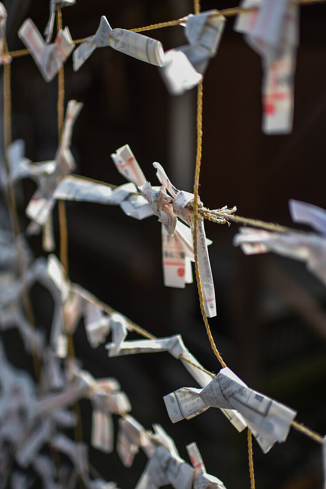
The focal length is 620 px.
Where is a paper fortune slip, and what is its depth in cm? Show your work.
Pixel: (172, 226)
Edges: (127, 145), (215, 314)
Size in pixels = √((215 - 127)² + (314 - 145)²) = 191 px
Actual size ≈ 15.3 cm
Distance = focal length · actual size / size in pixels = 620 · 15.3 / 191 = 49.7 cm
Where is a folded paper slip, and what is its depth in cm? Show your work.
Pixel: (238, 400)
Edges: (168, 394), (291, 421)
Size in pixels = √((291 - 168)² + (421 - 394)²) = 126 px
Actual size ≈ 8.9 cm
Distance = focal length · actual size / size in pixels = 620 · 8.9 / 126 = 43.8 cm
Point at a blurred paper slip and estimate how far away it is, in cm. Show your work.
Pixel: (180, 355)
Edges: (108, 343), (246, 424)
Size in pixels = √((246 - 108)² + (424 - 343)²) = 160 px
Actual size ≈ 13.2 cm
Distance = focal length · actual size / size in pixels = 620 · 13.2 / 160 = 51.1 cm
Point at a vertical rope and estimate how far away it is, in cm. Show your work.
Pixel: (196, 253)
Edges: (196, 0), (251, 486)
Size in pixels = √((251 - 196)² + (486 - 0)²) = 489 px
Actual size ≈ 36.2 cm
Distance = focal length · actual size / size in pixels = 620 · 36.2 / 489 = 45.9 cm
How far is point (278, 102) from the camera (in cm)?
38.1
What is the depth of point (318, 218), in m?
0.390
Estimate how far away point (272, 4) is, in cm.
38.0
